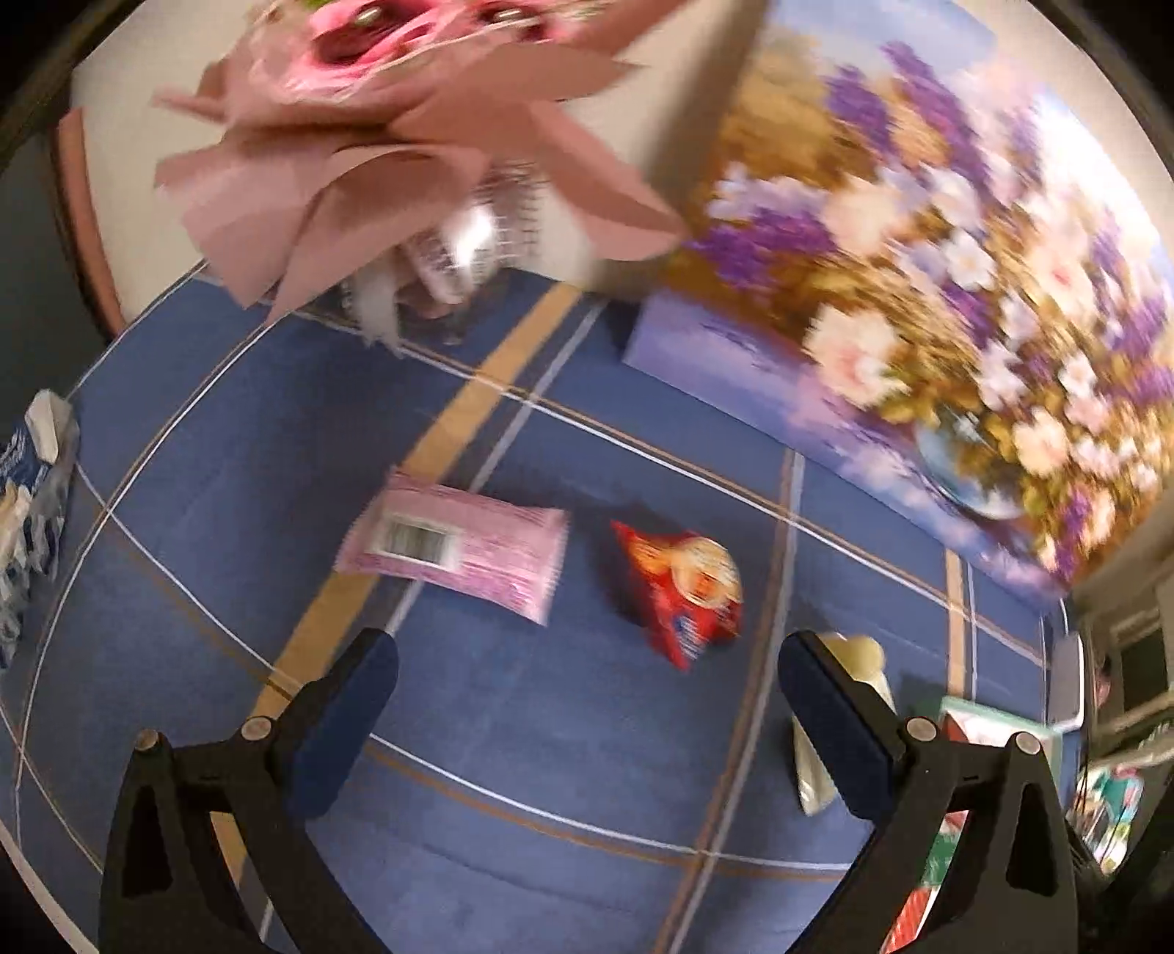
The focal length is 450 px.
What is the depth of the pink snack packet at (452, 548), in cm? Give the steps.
Real span ≈ 4.6 cm
Endpoints: (442, 587), (468, 492)
Apparent span = √((468 - 442)² + (587 - 492)²) = 98 px
Depth = focal length × real span / apparent span = 450 × 4.6 / 98 = 21.1 cm
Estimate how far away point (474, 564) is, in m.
0.196
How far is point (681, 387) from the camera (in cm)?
32.9
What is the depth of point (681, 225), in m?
0.190
